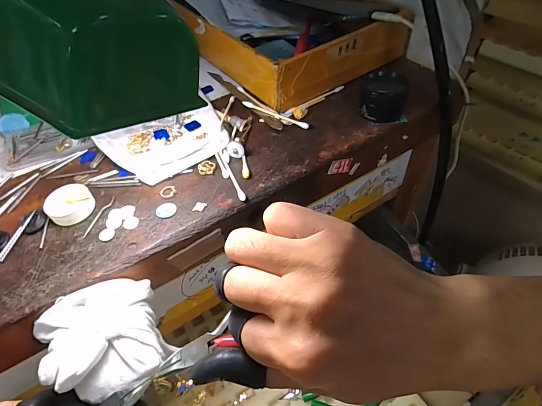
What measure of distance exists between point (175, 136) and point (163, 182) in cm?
5.7

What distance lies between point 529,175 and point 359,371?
1.977ft

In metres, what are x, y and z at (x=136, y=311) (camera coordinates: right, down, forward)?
(-0.087, 0.070, 0.222)

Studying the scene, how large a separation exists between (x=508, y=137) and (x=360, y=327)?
57.2 centimetres

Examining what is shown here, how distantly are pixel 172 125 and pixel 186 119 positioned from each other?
1.5 centimetres

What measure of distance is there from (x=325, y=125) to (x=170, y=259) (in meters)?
0.18

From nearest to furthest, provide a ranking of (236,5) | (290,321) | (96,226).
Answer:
(290,321) < (96,226) < (236,5)

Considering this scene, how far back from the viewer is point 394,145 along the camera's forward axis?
1.069 feet

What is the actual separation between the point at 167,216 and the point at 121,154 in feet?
0.27

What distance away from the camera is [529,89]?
1.672 ft

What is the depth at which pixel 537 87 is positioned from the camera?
50.1 cm

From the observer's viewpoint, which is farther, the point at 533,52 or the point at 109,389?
the point at 533,52

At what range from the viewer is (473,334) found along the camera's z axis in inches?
6.35

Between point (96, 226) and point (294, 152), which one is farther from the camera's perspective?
point (294, 152)

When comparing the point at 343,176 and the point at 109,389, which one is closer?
the point at 109,389

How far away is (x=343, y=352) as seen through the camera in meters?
0.15

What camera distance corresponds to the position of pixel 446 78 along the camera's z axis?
30.8cm

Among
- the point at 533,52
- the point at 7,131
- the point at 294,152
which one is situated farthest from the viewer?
the point at 533,52

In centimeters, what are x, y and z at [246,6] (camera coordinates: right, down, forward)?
(-2.8, -22.7, 39.9)

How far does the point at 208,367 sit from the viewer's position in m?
0.18

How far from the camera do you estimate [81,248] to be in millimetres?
243

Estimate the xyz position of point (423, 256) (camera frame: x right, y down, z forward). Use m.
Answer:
(0.188, 0.067, 0.424)

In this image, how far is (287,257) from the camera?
0.16 metres
